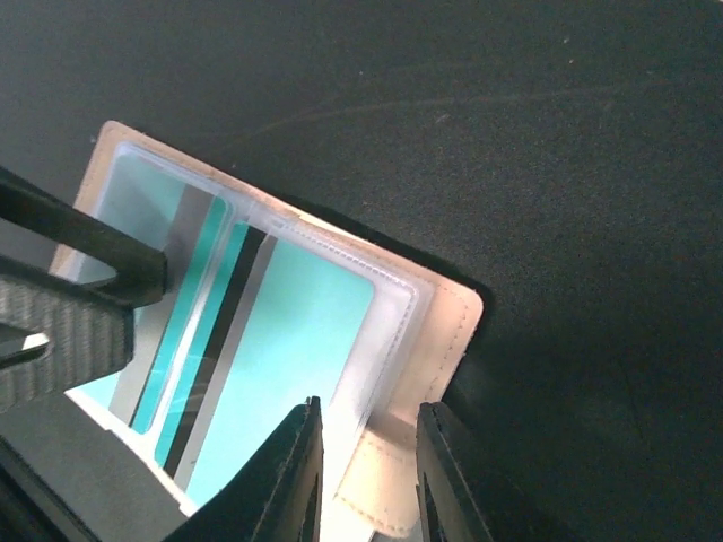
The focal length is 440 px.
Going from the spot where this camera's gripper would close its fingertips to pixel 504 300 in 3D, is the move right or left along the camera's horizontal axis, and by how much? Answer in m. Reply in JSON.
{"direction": "right", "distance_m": 0.034}

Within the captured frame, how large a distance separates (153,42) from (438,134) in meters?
0.125

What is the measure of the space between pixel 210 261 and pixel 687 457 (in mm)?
135

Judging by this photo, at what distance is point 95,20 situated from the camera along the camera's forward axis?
18.7cm

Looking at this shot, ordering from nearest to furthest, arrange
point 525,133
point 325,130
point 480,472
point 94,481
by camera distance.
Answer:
point 480,472, point 525,133, point 325,130, point 94,481

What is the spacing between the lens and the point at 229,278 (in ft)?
0.455

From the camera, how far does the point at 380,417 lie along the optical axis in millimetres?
118

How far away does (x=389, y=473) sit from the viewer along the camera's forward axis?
11.7 cm

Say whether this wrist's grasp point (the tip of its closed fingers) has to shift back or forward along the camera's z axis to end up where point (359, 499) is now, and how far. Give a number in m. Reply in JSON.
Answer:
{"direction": "forward", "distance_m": 0.024}

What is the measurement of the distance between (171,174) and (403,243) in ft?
0.295

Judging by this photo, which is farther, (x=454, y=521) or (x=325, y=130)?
(x=325, y=130)

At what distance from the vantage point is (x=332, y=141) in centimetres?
13.5

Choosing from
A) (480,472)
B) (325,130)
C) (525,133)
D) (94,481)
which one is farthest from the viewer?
(94,481)

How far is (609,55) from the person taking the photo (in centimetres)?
10.5

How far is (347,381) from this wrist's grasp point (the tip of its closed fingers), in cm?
2.6

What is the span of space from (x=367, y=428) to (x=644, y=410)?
2.58 inches

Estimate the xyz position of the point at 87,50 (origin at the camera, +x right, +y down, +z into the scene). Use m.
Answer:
(-0.116, -0.095, 0.188)

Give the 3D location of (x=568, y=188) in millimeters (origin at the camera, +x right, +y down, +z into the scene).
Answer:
(51, -20, 106)

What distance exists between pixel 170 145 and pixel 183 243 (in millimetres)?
42

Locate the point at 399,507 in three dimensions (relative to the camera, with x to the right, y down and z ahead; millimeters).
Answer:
(11, 62, 116)

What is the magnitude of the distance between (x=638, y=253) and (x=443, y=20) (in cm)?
8.1

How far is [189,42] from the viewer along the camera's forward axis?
0.163 m

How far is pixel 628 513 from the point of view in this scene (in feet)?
0.317

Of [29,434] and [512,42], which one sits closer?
[512,42]

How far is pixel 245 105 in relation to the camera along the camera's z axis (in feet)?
0.491

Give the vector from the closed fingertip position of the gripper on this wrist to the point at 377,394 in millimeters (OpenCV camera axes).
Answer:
(3, -1, 22)

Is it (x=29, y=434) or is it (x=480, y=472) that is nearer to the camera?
(x=480, y=472)
